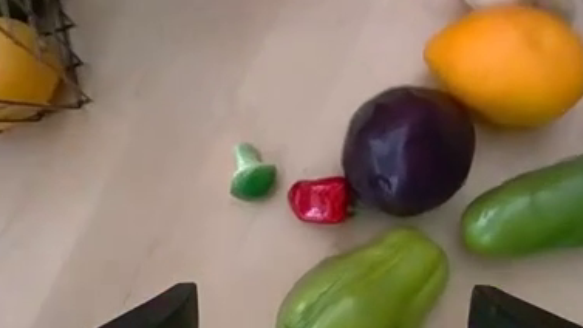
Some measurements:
Gripper's trailing side when heading for the dark purple round eggplant, camera view: left or right?
A. left
B. right
=> A.
If one person said the dark purple round eggplant is left of the orange fruit @ (509, 65) and another said the orange fruit @ (509, 65) is left of the dark purple round eggplant, which claim would be right, the first claim or the second claim?
A. the first claim
B. the second claim
=> A.
Pushing the orange fruit @ (509, 65) in a straight line until it touches the green squash: which way does the orange fruit @ (509, 65) travel in the camera's view, right or left?
A. left
B. right
=> A.
Starting a slow downward pan at the top of the picture, which would a viewer see before the other: the green squash or the orange fruit @ (509, 65)?
A. the orange fruit
B. the green squash
=> A.
Were the photo printed and hung upside down on a wall, which of the green squash or the orange fruit @ (509, 65) would be seen nearer the ceiling?
A. the orange fruit
B. the green squash
=> B.
